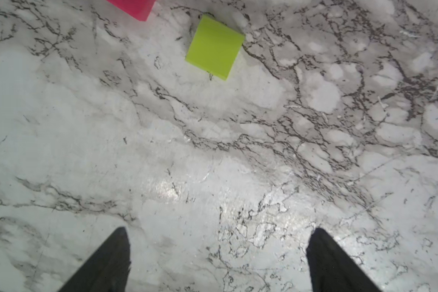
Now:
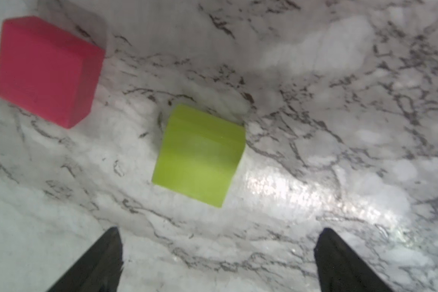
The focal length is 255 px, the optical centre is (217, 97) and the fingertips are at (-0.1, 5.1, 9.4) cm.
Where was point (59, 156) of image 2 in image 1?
[118, 51]
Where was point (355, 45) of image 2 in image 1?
out of view
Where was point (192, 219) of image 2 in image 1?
[202, 105]
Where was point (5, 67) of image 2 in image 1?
out of view
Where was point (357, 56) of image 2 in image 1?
out of view
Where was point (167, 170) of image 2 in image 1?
[196, 50]
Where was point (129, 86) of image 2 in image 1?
[175, 4]
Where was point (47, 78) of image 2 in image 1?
out of view
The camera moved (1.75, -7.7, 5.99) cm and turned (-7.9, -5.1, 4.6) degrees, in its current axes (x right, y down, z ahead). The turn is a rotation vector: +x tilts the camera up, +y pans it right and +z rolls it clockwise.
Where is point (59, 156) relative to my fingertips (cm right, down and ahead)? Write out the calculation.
Same point in image 1: (118, 51)
Lens distortion: small
Corrected for the turn = (118, 51) rotated by (7.9, 5.1, -4.6) degrees = (136, 23)
Parallax in y = 23 − 156 = -133 px
Pixels from centre = 23 − 97 = -74 px
Depth = (focal length × move down − pixels from centre × move ahead) ÷ parallax = (255 × (-7.7) − (-74) × 5.99) ÷ (-133) = (-1963.5 − (-443.26)) ÷ (-133) = -1520.24 ÷ (-133) = 11.4 cm
Right of the camera = (x − centre x) × depth ÷ focal length = (59 − 217) × 11.4 ÷ 255 = -7.1 cm
Down from the camera = (y − centre y) × depth ÷ focal length = (156 − 97) × 11.4 ÷ 255 = 2.6 cm
From the fingertips = (right, down, depth) − fingertips = (-7.1, 2.6, 11.4) − (-0.1, 5.1, 9.4) = (-7.0, -2.5, 2.0) cm
Would closing now pinch that exact spot? no
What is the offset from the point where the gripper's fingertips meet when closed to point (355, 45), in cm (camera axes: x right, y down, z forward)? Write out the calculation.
Same point in image 1: out of view, so can't triangulate
Depth ≈ 9.3 cm
Right of the camera = (x − centre x) × depth ÷ focal length = (355 − 217) × 9.3 ÷ 255 = 5.0 cm
Down from the camera = (y − centre y) × depth ÷ focal length = (45 − 97) × 9.3 ÷ 255 = -1.9 cm
From the fingertips = (right, down, depth) − fingertips = (5.0, -1.9, 9.3) − (-0.1, 5.1, 9.4) = (5.1, -7.0, -0.1) cm
Would closing now pinch that exact spot? no
